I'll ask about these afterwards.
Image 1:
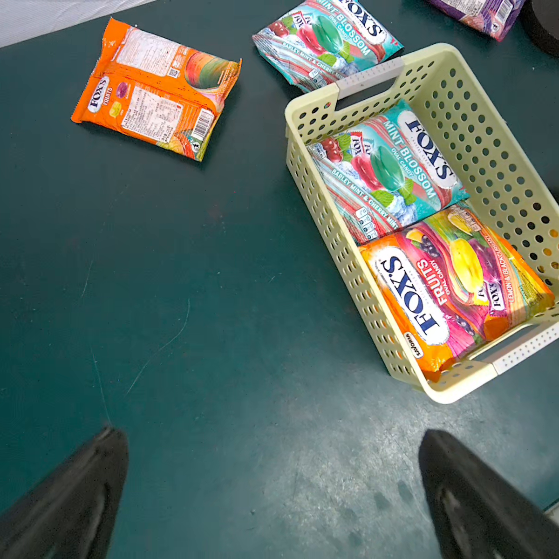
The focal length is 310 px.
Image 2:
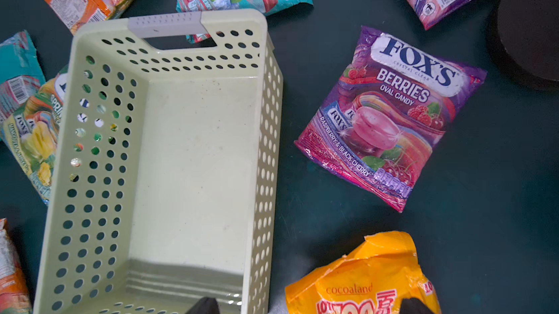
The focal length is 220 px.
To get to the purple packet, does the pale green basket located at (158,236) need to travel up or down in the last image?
Up.

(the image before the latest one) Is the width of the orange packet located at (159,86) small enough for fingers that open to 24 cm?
Yes.

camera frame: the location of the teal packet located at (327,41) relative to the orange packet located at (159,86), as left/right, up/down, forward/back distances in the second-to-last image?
20.4 cm to the right / 7.2 cm up / 3.3 cm forward.

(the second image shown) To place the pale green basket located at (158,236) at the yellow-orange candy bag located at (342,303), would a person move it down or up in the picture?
Down.

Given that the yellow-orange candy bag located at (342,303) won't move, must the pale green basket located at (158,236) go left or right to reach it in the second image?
Right.

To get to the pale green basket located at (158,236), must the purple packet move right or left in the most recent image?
Left.

